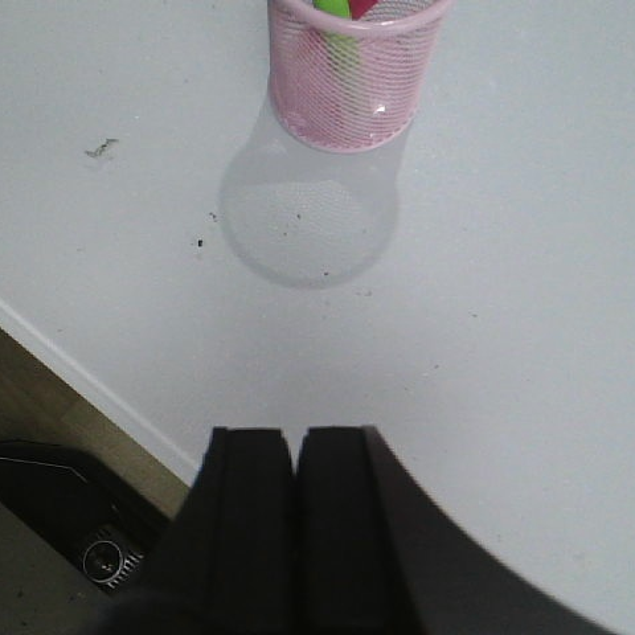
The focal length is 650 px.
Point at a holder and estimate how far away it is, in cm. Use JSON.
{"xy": [356, 74], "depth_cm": 28.1}
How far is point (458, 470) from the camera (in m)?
0.30
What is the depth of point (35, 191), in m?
0.34
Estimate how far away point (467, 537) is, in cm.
8.5
